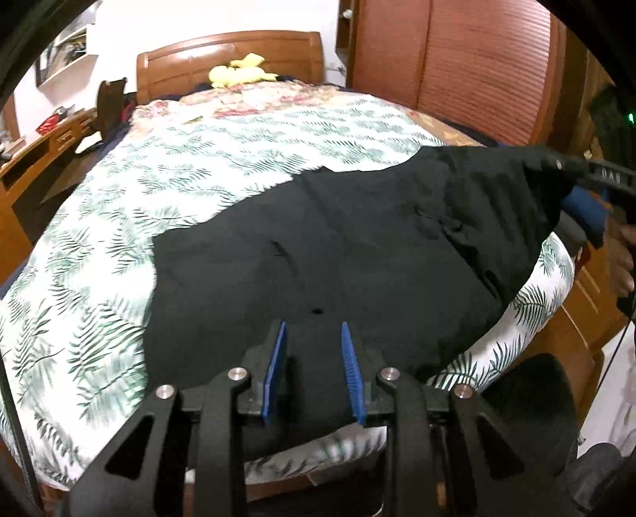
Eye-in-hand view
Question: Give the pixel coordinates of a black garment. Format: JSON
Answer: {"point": [358, 255]}

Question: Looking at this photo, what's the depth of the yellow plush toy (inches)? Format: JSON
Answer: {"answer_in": 48.2}

